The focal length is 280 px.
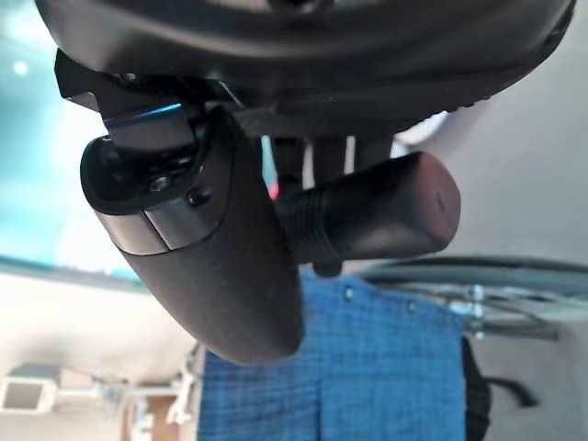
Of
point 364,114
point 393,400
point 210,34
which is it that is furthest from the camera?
point 393,400

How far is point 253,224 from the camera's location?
0.07 meters

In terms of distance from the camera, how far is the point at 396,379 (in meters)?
0.28

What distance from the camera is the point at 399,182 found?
79 mm

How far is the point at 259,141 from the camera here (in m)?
0.09

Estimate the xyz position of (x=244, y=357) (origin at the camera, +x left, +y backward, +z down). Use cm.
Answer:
(1.5, -8.6, 4.0)

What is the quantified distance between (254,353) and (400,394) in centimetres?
26.4

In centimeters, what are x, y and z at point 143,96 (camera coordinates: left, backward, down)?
(2.8, -5.2, -2.5)

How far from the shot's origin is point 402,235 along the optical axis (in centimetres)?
7.9

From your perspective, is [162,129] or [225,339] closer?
[162,129]

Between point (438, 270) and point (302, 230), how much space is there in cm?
33.2

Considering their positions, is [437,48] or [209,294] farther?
[209,294]

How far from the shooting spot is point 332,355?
239mm

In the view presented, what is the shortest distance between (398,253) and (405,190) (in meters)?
0.02

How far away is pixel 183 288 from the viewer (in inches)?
2.60

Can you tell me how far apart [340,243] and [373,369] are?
0.23m

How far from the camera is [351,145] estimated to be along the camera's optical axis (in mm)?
125

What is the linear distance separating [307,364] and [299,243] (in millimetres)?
169

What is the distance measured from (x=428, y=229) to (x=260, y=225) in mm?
47

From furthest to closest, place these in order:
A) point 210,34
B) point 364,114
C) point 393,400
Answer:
1. point 393,400
2. point 364,114
3. point 210,34

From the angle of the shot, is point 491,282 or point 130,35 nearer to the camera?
point 130,35

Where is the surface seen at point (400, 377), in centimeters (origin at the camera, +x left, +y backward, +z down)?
(-11.2, -28.6, 15.4)

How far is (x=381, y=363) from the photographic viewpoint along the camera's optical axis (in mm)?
275
